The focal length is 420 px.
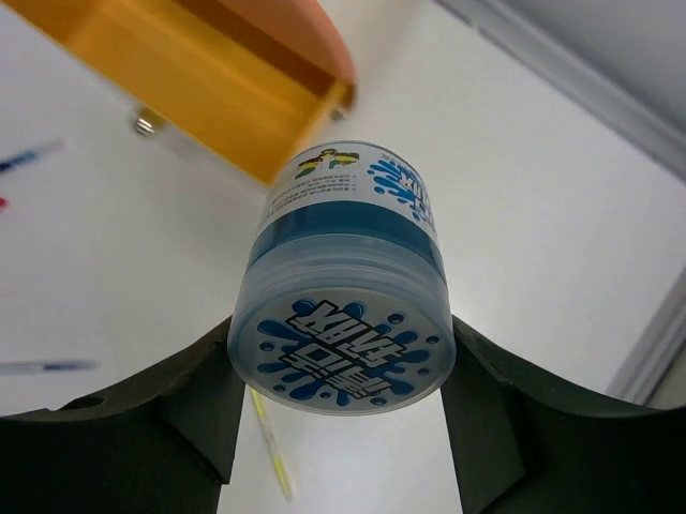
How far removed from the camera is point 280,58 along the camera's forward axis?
34.7 centimetres

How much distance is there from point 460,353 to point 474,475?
1.18 inches

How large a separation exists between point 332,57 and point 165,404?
0.234 m

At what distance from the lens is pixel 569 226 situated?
474mm

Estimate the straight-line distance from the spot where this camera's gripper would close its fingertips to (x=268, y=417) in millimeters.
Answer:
351

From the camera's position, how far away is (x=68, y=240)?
0.438 meters

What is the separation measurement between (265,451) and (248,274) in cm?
40.0

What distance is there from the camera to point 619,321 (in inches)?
18.87

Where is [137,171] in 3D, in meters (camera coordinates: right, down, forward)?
(-0.225, -0.095, 0.441)

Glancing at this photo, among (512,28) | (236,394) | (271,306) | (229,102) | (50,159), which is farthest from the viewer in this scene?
(512,28)

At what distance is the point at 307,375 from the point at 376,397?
2.3cm

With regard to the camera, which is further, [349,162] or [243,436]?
[243,436]

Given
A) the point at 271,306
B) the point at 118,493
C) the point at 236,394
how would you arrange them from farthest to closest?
the point at 236,394
the point at 271,306
the point at 118,493

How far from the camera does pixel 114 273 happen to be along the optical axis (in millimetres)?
442

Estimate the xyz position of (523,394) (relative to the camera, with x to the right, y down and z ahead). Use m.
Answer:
(0.032, 0.024, 0.077)

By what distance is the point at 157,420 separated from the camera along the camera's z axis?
0.072m

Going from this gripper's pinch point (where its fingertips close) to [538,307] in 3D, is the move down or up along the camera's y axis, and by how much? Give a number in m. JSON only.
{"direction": "down", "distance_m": 0.030}

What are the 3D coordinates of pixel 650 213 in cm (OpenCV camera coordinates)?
(34.4, -5.6, 48.0)

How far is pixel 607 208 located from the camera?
476 millimetres

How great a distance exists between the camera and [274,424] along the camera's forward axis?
0.456 m

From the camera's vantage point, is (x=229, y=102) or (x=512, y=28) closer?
(x=229, y=102)

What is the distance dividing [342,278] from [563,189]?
1.487 ft

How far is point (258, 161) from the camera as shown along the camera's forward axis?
1.124 ft

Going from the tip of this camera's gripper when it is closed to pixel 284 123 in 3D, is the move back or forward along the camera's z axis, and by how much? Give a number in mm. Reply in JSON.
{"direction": "forward", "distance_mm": 202}

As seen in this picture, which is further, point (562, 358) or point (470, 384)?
point (562, 358)

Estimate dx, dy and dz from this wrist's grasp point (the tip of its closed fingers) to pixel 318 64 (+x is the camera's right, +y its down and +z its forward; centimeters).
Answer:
(-1.8, -14.9, 12.1)

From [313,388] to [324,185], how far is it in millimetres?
60
